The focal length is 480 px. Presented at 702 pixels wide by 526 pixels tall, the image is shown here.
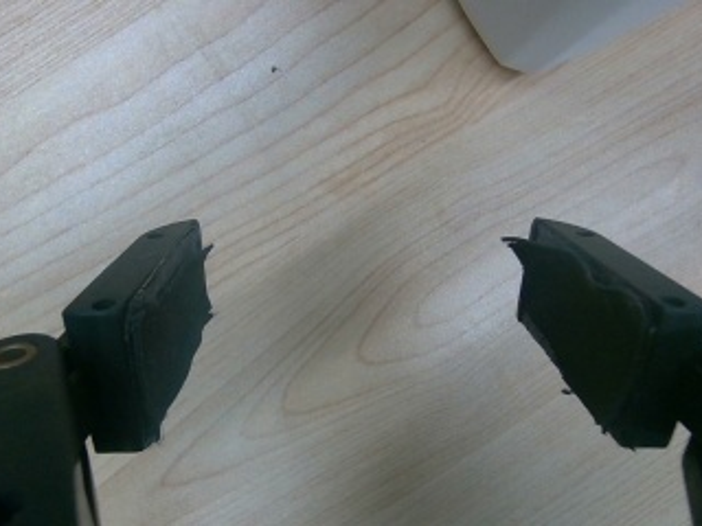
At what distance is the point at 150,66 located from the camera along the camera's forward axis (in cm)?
15.1

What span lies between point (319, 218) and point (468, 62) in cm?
7.2

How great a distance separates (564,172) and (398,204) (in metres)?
0.058

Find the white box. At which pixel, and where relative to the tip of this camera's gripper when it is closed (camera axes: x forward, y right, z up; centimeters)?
(549, 29), offset (1.8, 5.1, 5.7)

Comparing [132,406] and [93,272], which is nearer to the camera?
[132,406]

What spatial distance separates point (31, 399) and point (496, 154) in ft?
0.476

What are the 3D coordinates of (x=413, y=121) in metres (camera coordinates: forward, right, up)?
(0.158, 0.020, 0.047)

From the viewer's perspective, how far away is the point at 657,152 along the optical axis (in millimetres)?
164

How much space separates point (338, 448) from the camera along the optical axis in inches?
6.23

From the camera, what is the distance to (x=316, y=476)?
0.518ft

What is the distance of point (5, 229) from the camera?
148mm

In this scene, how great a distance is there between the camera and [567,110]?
162mm

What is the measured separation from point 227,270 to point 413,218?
64 mm

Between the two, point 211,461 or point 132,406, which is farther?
point 211,461

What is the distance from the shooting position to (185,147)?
0.152 m

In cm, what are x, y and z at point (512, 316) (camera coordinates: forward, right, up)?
(16.2, 5.4, -1.8)

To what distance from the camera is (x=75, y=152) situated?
0.149 m

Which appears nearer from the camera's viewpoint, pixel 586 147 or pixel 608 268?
pixel 608 268
